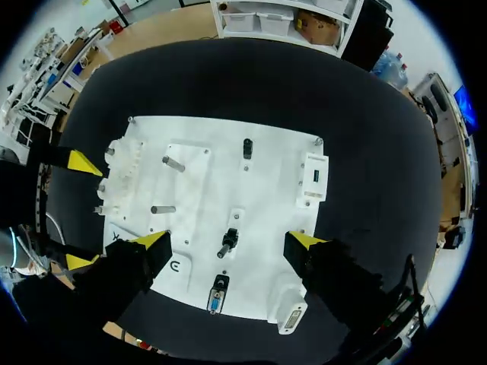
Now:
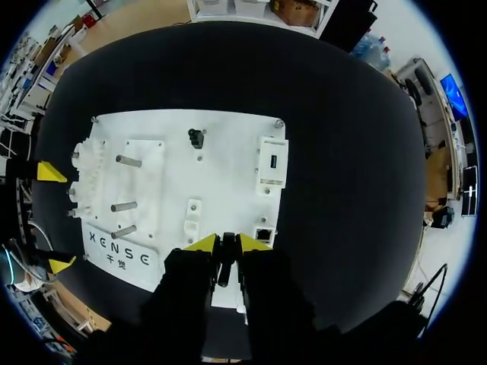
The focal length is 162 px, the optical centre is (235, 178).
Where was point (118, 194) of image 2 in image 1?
[153, 196]
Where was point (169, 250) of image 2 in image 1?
[205, 258]
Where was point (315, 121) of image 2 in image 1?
[348, 140]
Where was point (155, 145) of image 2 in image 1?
[201, 152]
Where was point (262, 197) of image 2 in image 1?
[303, 209]
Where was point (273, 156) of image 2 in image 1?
[316, 170]
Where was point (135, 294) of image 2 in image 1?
[154, 300]
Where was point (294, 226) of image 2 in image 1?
[327, 238]
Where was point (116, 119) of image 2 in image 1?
[156, 122]
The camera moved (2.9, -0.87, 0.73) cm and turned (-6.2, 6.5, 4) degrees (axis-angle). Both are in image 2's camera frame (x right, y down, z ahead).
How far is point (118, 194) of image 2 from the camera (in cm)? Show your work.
Same point in image 1: (153, 196)
Lens distortion: too large to triangulate
Estimated depth ≈ 17.1 cm
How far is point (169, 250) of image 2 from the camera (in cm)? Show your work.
Same point in image 1: (205, 258)
Lens distortion: too large to triangulate
Estimated depth ≈ 16.8 cm
